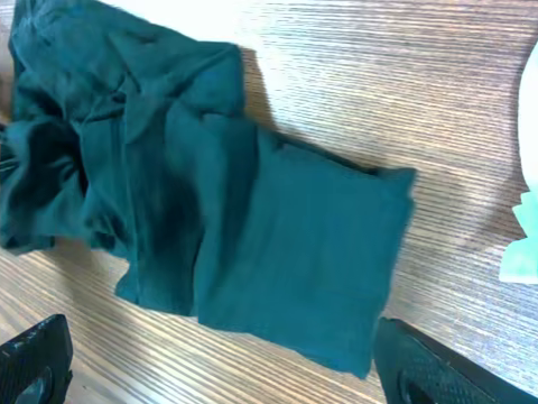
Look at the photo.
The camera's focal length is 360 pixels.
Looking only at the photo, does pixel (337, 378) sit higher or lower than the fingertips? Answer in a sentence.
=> In the photo, pixel (337, 378) appears lower than the fingertips.
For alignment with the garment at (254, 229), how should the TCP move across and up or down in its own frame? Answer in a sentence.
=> Go 16mm to the right and 54mm down.
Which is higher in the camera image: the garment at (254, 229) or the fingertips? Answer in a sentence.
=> The garment at (254, 229) is higher in the camera image.
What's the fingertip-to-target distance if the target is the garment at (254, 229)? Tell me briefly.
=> Approximately 164mm.
